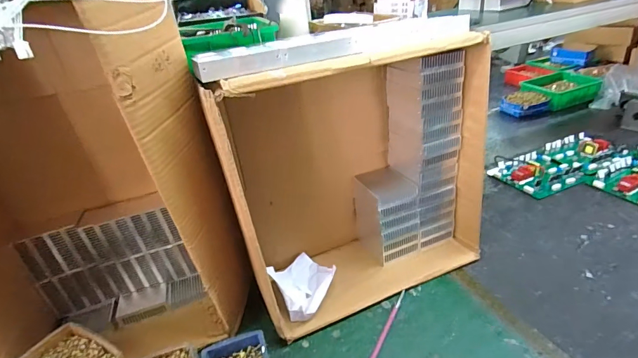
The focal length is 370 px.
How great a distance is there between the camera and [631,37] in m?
1.445

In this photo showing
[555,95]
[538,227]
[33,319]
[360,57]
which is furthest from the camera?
[555,95]

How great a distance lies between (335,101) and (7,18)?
1.487 feet

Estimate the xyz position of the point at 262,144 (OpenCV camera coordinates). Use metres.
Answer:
(-0.098, -0.060, 0.640)

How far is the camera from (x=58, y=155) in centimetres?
61.0

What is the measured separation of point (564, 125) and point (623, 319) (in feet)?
2.773

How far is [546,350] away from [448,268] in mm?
196

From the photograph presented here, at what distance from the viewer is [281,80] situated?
464 millimetres

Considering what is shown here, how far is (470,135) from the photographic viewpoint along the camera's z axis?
2.131 feet

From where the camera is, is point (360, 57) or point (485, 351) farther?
point (485, 351)

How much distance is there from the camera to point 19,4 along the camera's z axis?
30.5cm

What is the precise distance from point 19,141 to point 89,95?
0.121m

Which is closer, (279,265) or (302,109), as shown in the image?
(302,109)

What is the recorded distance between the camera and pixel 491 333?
1.889 ft

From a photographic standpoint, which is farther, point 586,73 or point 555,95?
point 586,73

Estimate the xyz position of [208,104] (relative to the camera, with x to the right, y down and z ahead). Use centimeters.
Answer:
(-13.2, -9.0, 43.7)

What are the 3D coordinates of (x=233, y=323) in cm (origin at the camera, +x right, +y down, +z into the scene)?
(-14.6, 24.7, 62.8)

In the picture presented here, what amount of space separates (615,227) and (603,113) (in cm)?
68.2

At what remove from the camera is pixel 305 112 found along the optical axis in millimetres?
643

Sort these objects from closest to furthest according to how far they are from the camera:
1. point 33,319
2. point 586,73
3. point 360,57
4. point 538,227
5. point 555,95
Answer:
point 360,57
point 33,319
point 538,227
point 555,95
point 586,73

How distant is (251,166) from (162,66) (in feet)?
0.803

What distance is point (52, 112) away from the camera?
0.570 m

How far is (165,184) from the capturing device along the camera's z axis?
0.460 meters
